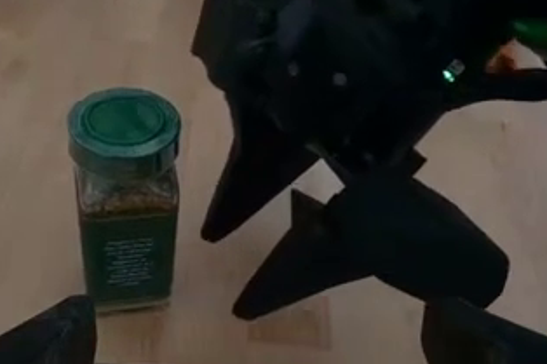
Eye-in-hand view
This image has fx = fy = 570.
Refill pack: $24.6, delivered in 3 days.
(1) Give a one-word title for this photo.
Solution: Robotics
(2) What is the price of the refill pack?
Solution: The refill pack costs $24.6.
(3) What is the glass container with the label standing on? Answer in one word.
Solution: Wood
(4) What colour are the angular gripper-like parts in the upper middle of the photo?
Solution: Black
(5) Would you say the green-lidded spice jar at x=124, y=202 is wider than 0.8 inches? Answer yes or no.
Solution: yes
